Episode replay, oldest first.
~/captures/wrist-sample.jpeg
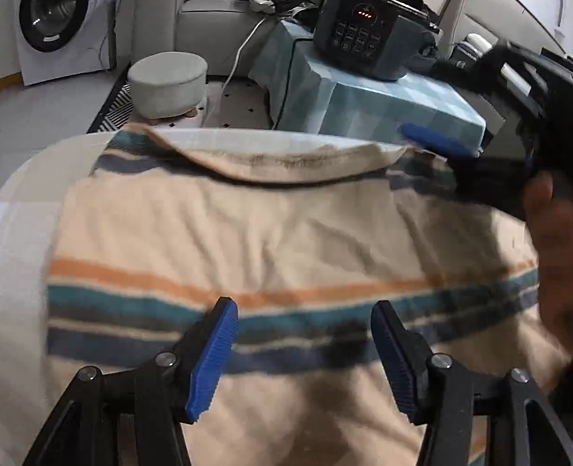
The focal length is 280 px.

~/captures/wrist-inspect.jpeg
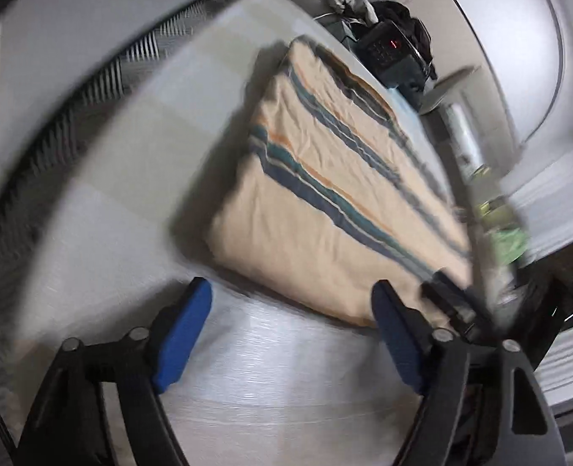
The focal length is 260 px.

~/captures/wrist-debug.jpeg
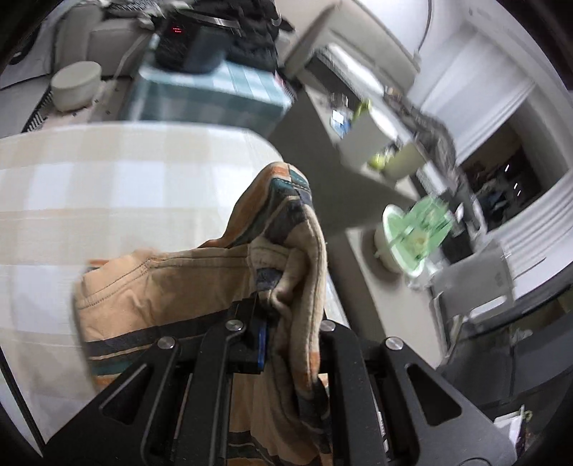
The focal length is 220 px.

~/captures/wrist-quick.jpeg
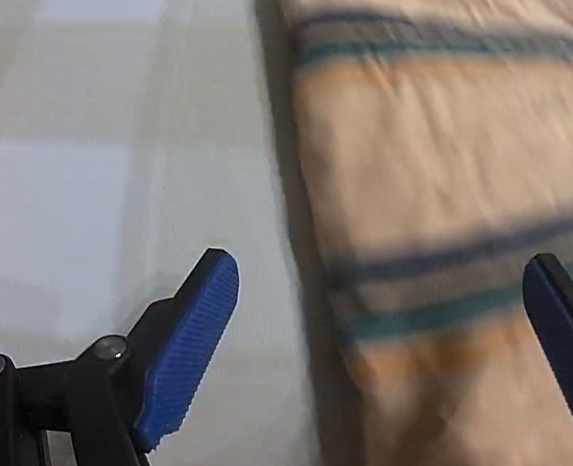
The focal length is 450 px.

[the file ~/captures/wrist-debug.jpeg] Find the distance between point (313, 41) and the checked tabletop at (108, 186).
About 242.9 cm
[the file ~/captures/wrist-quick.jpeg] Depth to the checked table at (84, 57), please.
About 19.4 cm
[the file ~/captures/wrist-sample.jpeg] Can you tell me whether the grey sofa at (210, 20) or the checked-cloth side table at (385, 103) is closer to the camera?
The checked-cloth side table
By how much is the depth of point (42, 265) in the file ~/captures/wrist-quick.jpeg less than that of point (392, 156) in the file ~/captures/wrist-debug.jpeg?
46.8 cm
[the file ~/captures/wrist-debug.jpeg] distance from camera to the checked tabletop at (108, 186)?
About 24.3 cm
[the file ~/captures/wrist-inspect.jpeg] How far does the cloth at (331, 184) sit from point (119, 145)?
About 17.2 cm
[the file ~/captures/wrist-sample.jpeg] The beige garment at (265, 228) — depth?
About 17.2 cm
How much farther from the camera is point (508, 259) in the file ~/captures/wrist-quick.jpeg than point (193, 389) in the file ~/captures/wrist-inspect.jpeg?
4.4 cm
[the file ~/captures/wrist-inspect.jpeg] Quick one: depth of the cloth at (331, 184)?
About 22.6 cm
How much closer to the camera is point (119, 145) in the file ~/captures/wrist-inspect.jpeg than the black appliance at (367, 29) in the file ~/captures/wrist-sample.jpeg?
42.4 cm
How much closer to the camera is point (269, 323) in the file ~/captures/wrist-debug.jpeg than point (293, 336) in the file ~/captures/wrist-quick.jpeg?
6.9 cm
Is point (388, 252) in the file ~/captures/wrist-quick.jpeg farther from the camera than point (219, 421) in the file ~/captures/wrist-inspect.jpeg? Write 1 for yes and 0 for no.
1
